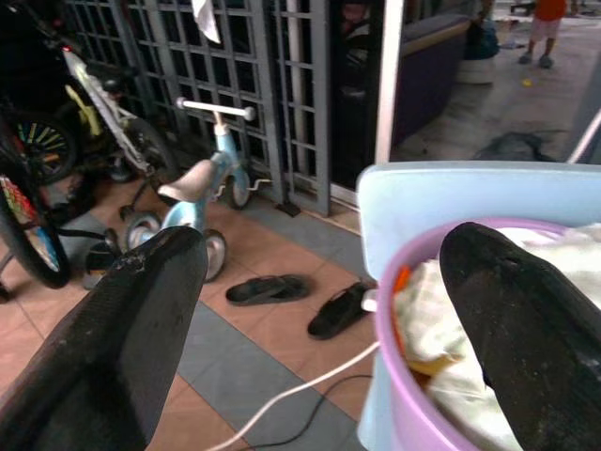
(1) Is the spot at column 440, row 328 less than 80 centimetres out from the lens? True or false?
Solution: true
(2) Give an estimate of the distance between the spot at column 440, row 328 and the spot at column 494, row 239. I need it in centimetres.
Solution: about 27.7 centimetres
(3) Tell me how far into the scene the spot at column 179, row 38 sits, measured from the camera. I need it in centimetres.
Solution: about 137.2 centimetres
